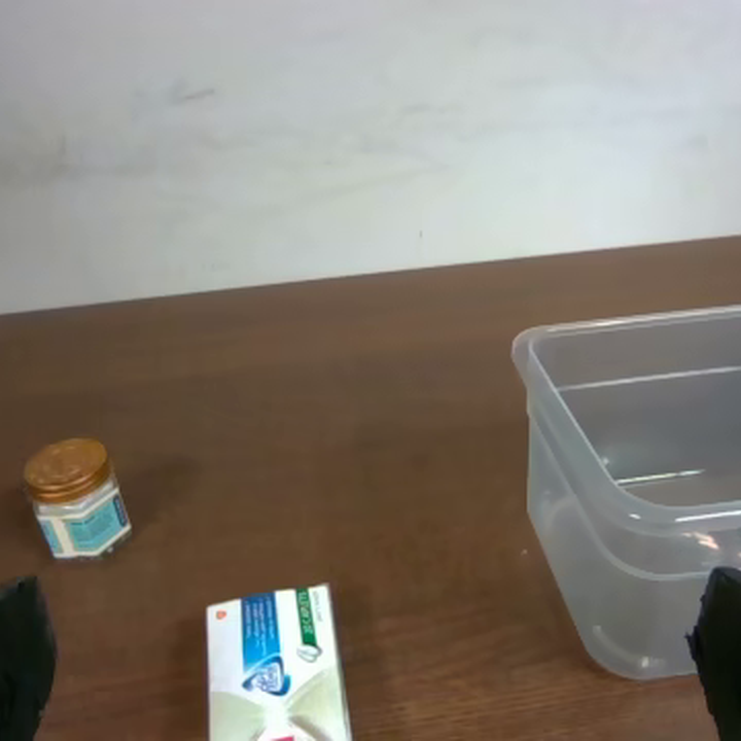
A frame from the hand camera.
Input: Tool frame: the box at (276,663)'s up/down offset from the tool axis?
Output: Down 13.6 centimeters
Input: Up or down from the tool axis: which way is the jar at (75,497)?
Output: Down
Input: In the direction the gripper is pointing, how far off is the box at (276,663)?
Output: 10.5 centimeters
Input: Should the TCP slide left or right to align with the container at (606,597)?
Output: Right
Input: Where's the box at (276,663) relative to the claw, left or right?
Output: Left
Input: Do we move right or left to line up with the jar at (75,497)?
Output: Left
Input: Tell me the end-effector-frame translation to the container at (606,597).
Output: Right 8.3 centimeters, down 11.1 centimeters, forward 11.4 centimeters
